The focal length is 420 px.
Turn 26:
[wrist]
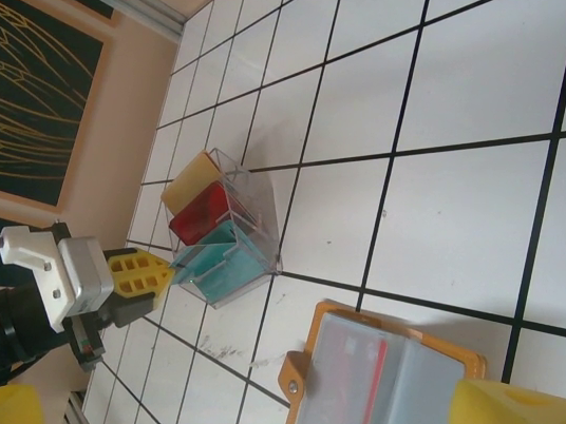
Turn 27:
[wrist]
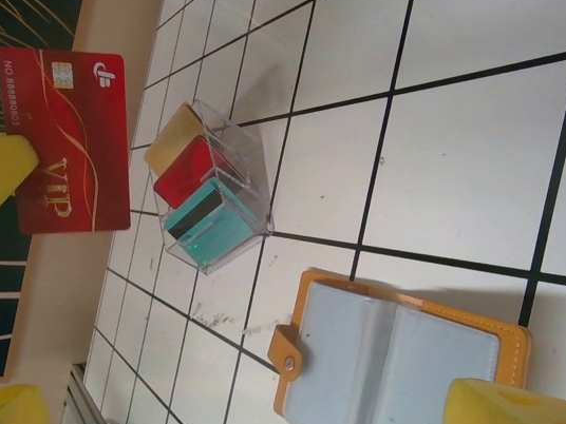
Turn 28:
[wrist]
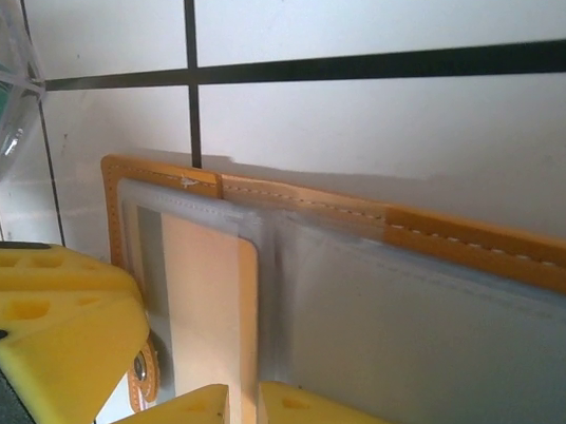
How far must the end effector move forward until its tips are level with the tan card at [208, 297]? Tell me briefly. Looks like 2.2 centimetres.
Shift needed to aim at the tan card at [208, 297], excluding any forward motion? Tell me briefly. Just 0.9 centimetres to the left and 1.4 centimetres up.
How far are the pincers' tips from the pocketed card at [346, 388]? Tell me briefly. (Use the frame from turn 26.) It measures 19.7 centimetres.
